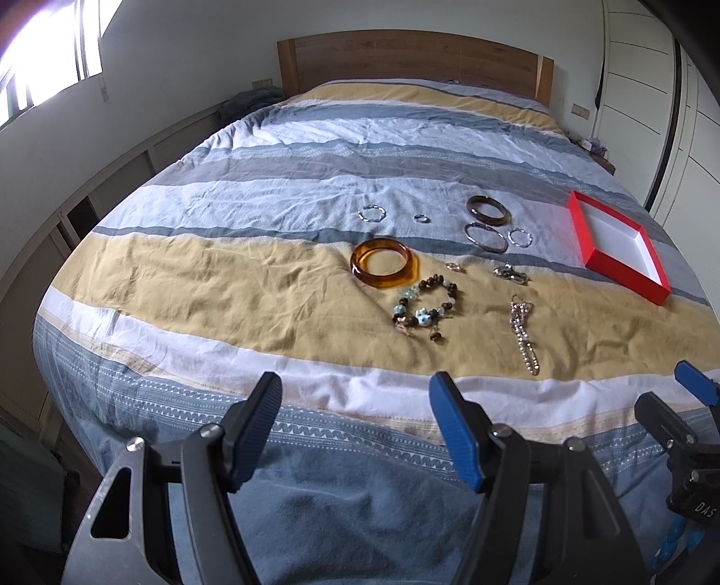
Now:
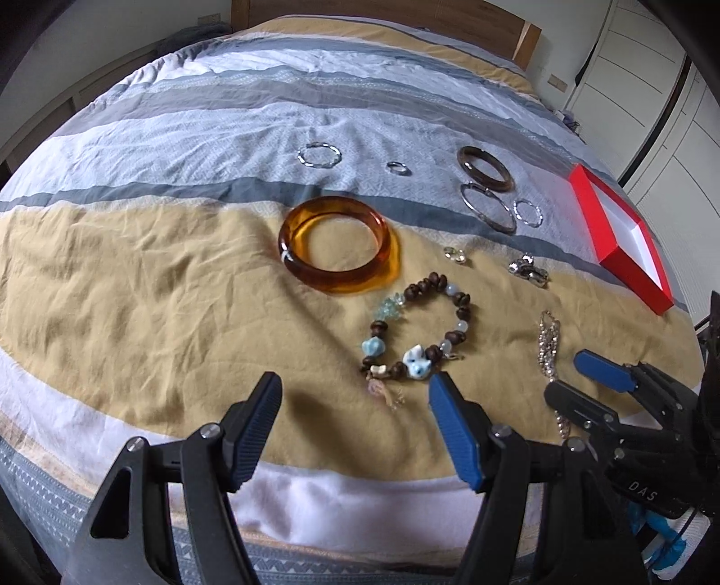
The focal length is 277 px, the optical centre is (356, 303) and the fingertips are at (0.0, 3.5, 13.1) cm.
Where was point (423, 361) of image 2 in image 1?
[425, 315]
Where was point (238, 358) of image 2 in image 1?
[329, 314]
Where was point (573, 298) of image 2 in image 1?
[549, 290]
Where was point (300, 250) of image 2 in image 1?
[362, 266]
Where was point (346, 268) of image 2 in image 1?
[387, 274]
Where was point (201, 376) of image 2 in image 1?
[308, 322]
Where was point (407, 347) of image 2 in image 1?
[418, 309]
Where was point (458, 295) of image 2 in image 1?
[449, 285]
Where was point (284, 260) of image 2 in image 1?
[353, 271]
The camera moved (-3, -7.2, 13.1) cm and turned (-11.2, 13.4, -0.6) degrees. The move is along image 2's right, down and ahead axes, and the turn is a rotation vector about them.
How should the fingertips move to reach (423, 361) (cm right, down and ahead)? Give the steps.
Same point in image 1: (425, 315)
Lens distortion: small
With the camera's turn undone = (425, 315) rotated by (11.2, -13.4, 0.6) degrees = (359, 261)
Disparity in y = 261 - 361 = -100 px
Pixels from centre = 261 - 303 = -42 px
Depth = (focal length * move down - pixels from centre * move ahead) / disparity = (277 * (-7.2) - (-42) * 13.1) / (-100) = (-1994.4 - (-550.2)) / (-100) = -1444.2 / (-100) = 14.4 cm
Right of the camera: about 3.6 cm
Down from the camera: about 3.2 cm
From the fingertips = (right, down, depth) - fingertips = (3.6, 3.2, 14.4) - (0.0, 3.5, 13.1) = (3.6, -0.3, 1.3) cm
Between the fingers? maybe
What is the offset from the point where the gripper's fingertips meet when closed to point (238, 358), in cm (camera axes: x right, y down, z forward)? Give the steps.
Same point in image 1: (329, 314)
Lens distortion: small
With the camera's turn undone = (329, 314) rotated by (11.2, -13.4, 0.6) degrees = (260, 258)
Disparity in y = 258 - 358 = -100 px
Pixels from centre = 258 - 303 = -45 px
Depth = (focal length * move down - pixels from centre * move ahead) / disparity = (277 * (-7.2) - (-45) * 13.1) / (-100) = (-1994.4 - (-589.5)) / (-100) = -1404.9 / (-100) = 14.0 cm
Right of the camera: about -6.5 cm
Down from the camera: about 3.0 cm
From the fingertips = (right, down, depth) - fingertips = (-6.5, 3.0, 14.0) - (0.0, 3.5, 13.1) = (-6.5, -0.5, 0.9) cm
Between the fingers? no
